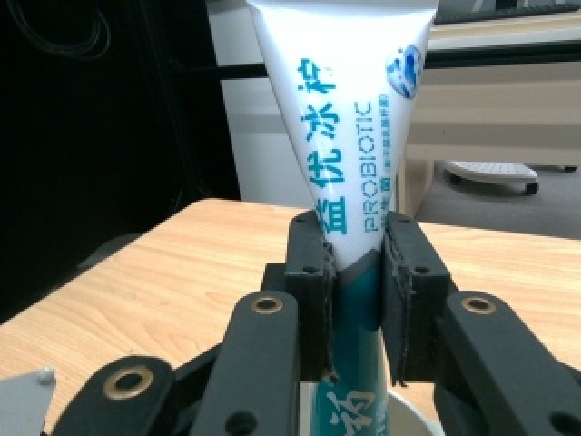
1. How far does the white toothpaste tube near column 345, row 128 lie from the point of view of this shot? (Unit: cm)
Depth: 8.3 cm.
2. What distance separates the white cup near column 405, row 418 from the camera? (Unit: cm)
I'd say 13.2 cm.
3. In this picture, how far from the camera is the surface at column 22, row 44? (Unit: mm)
It's roughly 1122 mm from the lens.
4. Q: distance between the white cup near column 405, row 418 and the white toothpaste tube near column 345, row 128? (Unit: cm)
Looks like 10.4 cm.
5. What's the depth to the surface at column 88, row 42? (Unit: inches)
Estimated at 49.7 in.
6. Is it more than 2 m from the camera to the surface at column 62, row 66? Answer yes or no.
no
